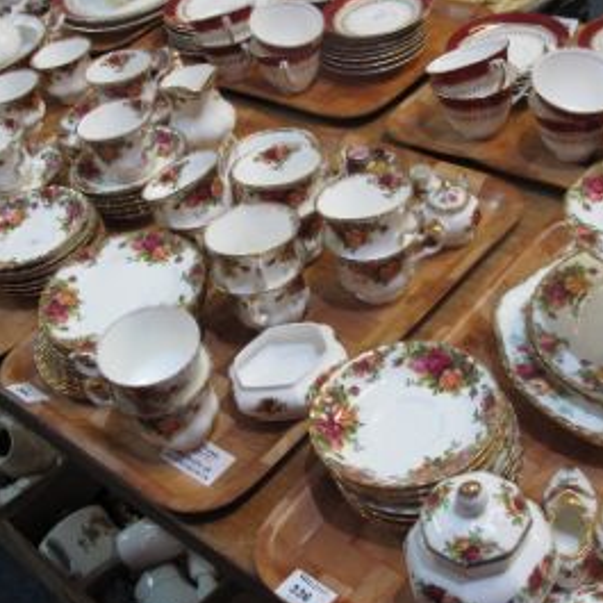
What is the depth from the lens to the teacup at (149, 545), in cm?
165.6
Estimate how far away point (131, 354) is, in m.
1.204
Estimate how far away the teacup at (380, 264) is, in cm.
129.2
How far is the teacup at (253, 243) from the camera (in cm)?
127.9
